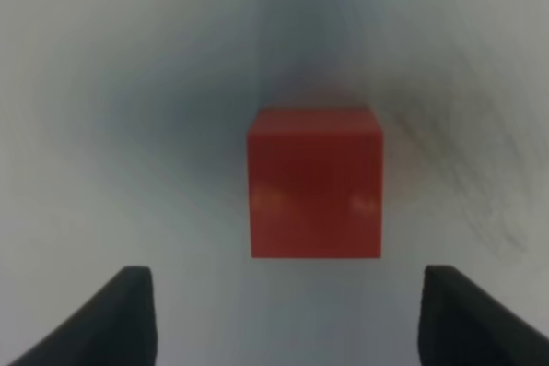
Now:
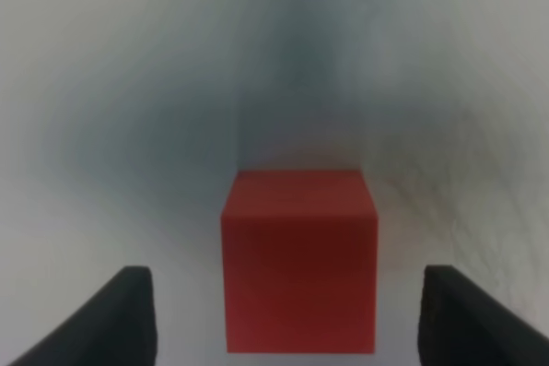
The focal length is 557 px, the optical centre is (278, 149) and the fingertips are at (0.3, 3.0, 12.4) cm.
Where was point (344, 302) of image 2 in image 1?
[354, 212]
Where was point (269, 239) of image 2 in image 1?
[289, 154]
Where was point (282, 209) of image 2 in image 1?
[300, 129]
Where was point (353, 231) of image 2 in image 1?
[361, 147]
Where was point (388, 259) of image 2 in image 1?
[393, 190]
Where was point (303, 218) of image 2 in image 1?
[318, 134]
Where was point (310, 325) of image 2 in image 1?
[324, 234]
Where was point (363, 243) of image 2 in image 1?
[370, 157]
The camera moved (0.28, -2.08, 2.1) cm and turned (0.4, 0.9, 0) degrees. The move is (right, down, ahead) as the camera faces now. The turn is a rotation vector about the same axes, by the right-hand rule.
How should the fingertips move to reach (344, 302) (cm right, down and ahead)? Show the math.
Same point in image 1: (354, 212)
Lens distortion: small
Corrected for the turn = (354, 212) rotated by (-0.4, -0.9, 0) degrees = (345, 216)
Disparity in y = 216 − 302 = -86 px
Pixels from centre = 216 − 149 = 67 px
Depth = (focal length × move down − pixels from centre × move ahead) ÷ disparity = (557 × (-2.08) − 67 × 2.1) ÷ (-86) = (-1158.56 − 140.7) ÷ (-86) = -1299.26 ÷ (-86) = 15.1 cm
Right of the camera = (x − centre x) × depth ÷ focal length = (344 − 278) × 15.1 ÷ 557 = 1.8 cm
Down from the camera = (y − centre y) × depth ÷ focal length = (302 − 149) × 15.1 ÷ 557 = 4.1 cm
Offset = (right, down, depth) − fingertips = (1.8, 4.1, 15.1) − (0.3, 3.0, 12.4) = (1.5, 1.1, 2.7) cm
If I closed now, would that point be between the fingertips? no
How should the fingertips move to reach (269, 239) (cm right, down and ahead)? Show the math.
Same point in image 1: (289, 154)
Lens distortion: small
Corrected for the turn = (289, 154) rotated by (-0.4, -0.9, 0) degrees = (280, 158)
Disparity in y = 158 − 239 = -81 px
Pixels from centre = 158 − 149 = 9 px
Depth = (focal length × move down − pixels from centre × move ahead) ÷ disparity = (557 × (-2.08) − 9 × 2.1) ÷ (-81) = (-1158.56 − 18.9) ÷ (-81) = -1177.46 ÷ (-81) = 14.5 cm
Right of the camera = (x − centre x) × depth ÷ focal length = (269 − 278) × 14.5 ÷ 557 = -0.2 cm
Down from the camera = (y − centre y) × depth ÷ focal length = (239 − 149) × 14.5 ÷ 557 = 2.3 cm
Offset = (right, down, depth) − fingertips = (-0.2, 2.3, 14.5) − (0.3, 3.0, 12.4) = (-0.5, -0.7, 2.1) cm
If I closed now, would that point be between the fingertips? no
